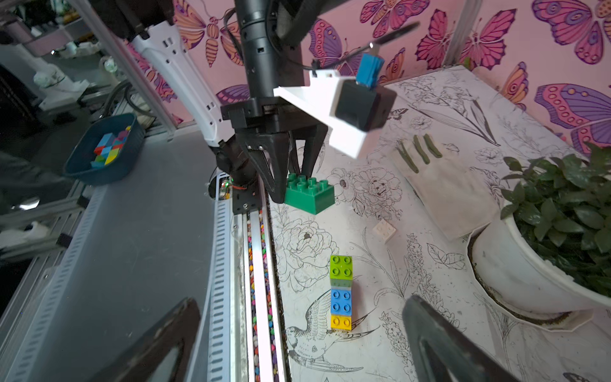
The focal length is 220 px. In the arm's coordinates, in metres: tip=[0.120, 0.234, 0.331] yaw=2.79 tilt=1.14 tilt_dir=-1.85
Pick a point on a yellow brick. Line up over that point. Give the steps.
Yellow brick: at (340, 321)
Spot straight below the gripper: (330, 354)
Gap right in the image ≈ 0.020 m
Gap up in the image ≈ 0.037 m
Image right, in the arm's axes = (cos(yaw), sin(yaw)) = (cos(2.79), sin(2.79)) = (-0.939, 0.344)
Image up, in the arm's axes = (-sin(yaw), cos(yaw)) = (-0.344, -0.939)
Move = gap right × image right + gap up × image up = 0.020 × (-0.939, 0.344) + 0.037 × (-0.344, -0.939) = (-0.032, -0.028) m
Goal = tip + move = (0.120, 0.234) + (-0.032, -0.028) = (0.088, 0.206) m
Distance to move = √((-0.032)² + (-0.028)²) = 0.043 m
Lined up already (within 0.02 m)? 0.043 ≥ 0.02, so no
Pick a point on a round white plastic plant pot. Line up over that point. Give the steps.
Round white plastic plant pot: at (531, 284)
Spot straight below the gripper: (330, 354)
Gap right in the image ≈ 0.273 m
Gap up in the image ≈ 0.066 m
Image right, in the arm's axes = (cos(yaw), sin(yaw)) = (cos(2.79), sin(2.79)) = (-0.939, 0.344)
Image up, in the arm's axes = (-sin(yaw), cos(yaw)) = (-0.344, -0.939)
Move = gap right × image right + gap up × image up = 0.273 × (-0.939, 0.344) + 0.066 × (-0.344, -0.939) = (-0.279, 0.032) m
Goal = tip + move = (0.120, 0.234) + (-0.279, 0.032) = (-0.159, 0.266) m
Distance to move = √((-0.279)² + 0.032²) = 0.281 m
Lined up already (within 0.02 m)? 0.281 ≥ 0.02, so no
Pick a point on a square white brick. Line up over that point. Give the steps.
Square white brick: at (385, 229)
Spot straight below the gripper: (330, 354)
Gap right in the image ≈ 0.124 m
Gap up in the image ≈ 0.186 m
Image right, in the arm's axes = (cos(yaw), sin(yaw)) = (cos(2.79), sin(2.79)) = (-0.939, 0.344)
Image up, in the arm's axes = (-sin(yaw), cos(yaw)) = (-0.344, -0.939)
Move = gap right × image right + gap up × image up = 0.124 × (-0.939, 0.344) + 0.186 × (-0.344, -0.939) = (-0.180, -0.132) m
Goal = tip + move = (0.120, 0.234) + (-0.180, -0.132) = (-0.060, 0.102) m
Distance to move = √((-0.180)² + (-0.132)²) = 0.223 m
Lined up already (within 0.02 m)? 0.223 ≥ 0.02, so no
